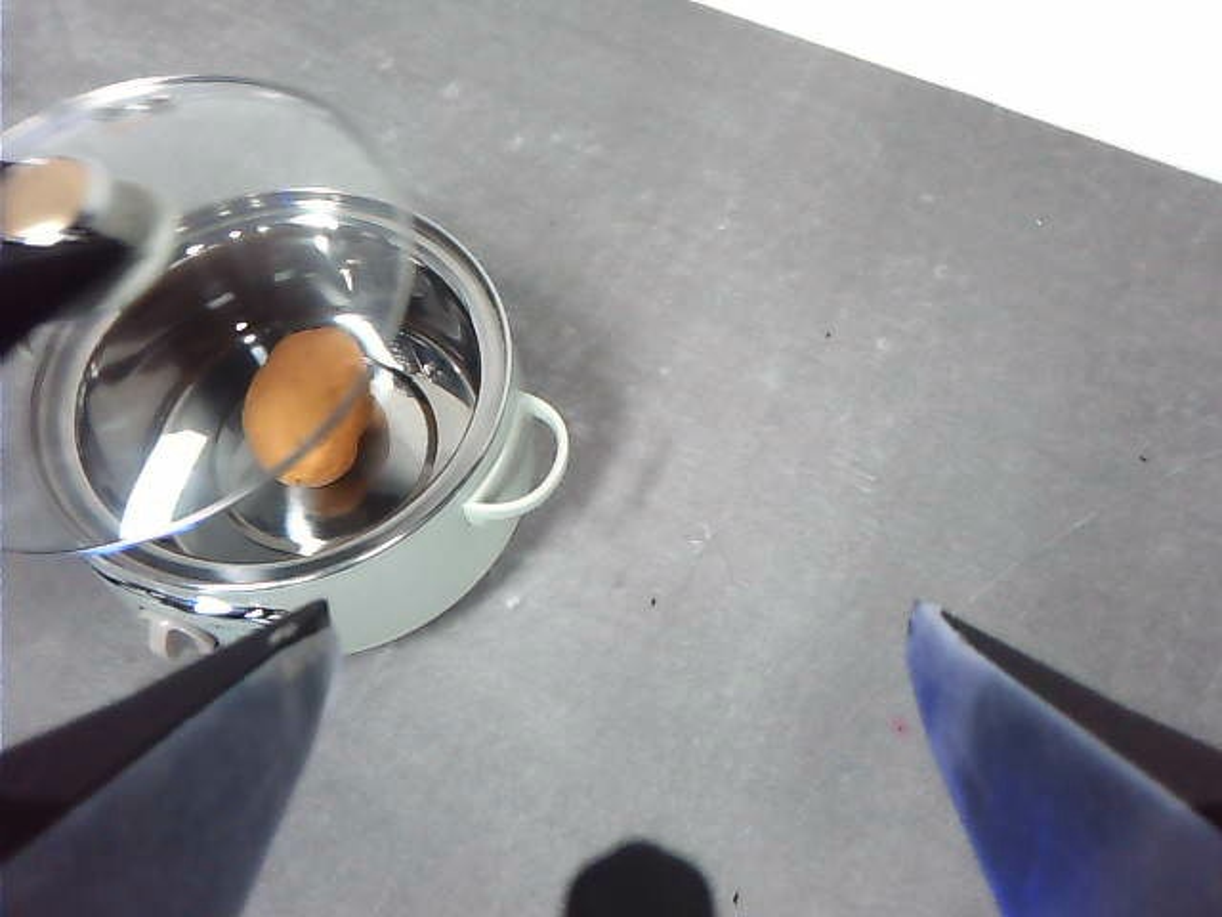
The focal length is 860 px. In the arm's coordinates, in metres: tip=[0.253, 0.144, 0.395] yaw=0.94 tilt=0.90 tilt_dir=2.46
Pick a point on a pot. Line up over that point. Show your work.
Pot: pixel (445, 572)
Spot straight below the gripper: (571, 861)
Error right in the image ≈ -0.073 m
Error up in the image ≈ 0.130 m
Image right, in the arm's axes = (cos(yaw), sin(yaw)) = (cos(0.94), sin(0.94)) = (0.590, 0.808)
Image up, in the arm's axes = (-sin(yaw), cos(yaw)) = (-0.808, 0.590)
Move = error right × image right + error up × image up = -0.073 × (0.590, 0.808) + 0.130 × (-0.808, 0.590) = (-0.148, 0.018) m
Target = tip + move = (0.253, 0.144) + (-0.148, 0.018) = (0.105, 0.162) m
Length of the move = √((-0.148)² + 0.018²) = 0.149 m
Lined up to begin with (within 0.02 m)? 0.149 ≥ 0.02, so no
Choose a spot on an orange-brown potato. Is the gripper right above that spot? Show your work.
Orange-brown potato: pixel (306, 405)
Spot straight below the gripper: (571, 861)
Error right in the image ≈ -0.152 m
Error up in the image ≈ 0.208 m
Image right, in the arm's axes = (cos(yaw), sin(yaw)) = (cos(0.94), sin(0.94)) = (0.590, 0.808)
Image up, in the arm's axes = (-sin(yaw), cos(yaw)) = (-0.808, 0.590)
Move = error right × image right + error up × image up = -0.152 × (0.590, 0.808) + 0.208 × (-0.808, 0.590) = (-0.258, 0.000) m
Target = tip + move = (0.253, 0.144) + (-0.258, 0.000) = (-0.005, 0.144) m
Length of the move = √((-0.258)² + 0.000²) = 0.258 m
Lined up (within 0.02 m)? 0.258 ≥ 0.02, so no
